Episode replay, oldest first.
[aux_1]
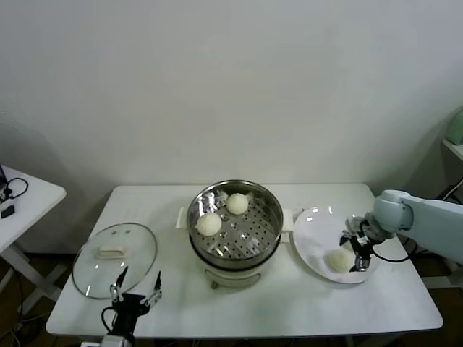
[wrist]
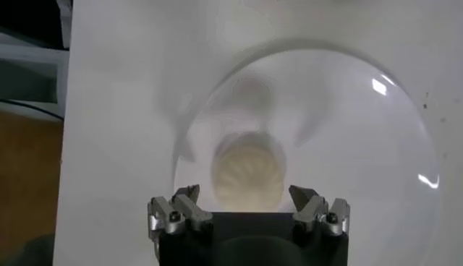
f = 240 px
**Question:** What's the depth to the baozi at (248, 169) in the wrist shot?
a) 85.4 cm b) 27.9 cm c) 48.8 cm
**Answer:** b) 27.9 cm

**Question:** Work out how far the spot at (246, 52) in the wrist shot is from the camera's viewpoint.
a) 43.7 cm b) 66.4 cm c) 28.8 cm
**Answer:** c) 28.8 cm

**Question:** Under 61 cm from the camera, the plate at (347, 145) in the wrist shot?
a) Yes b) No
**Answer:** a) Yes

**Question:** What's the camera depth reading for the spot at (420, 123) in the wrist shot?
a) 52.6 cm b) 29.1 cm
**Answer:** b) 29.1 cm

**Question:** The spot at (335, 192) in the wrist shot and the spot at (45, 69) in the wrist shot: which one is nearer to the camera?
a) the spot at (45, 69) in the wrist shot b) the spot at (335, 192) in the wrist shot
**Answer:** b) the spot at (335, 192) in the wrist shot

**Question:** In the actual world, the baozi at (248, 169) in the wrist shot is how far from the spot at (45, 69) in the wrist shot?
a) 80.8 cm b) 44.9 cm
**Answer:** a) 80.8 cm

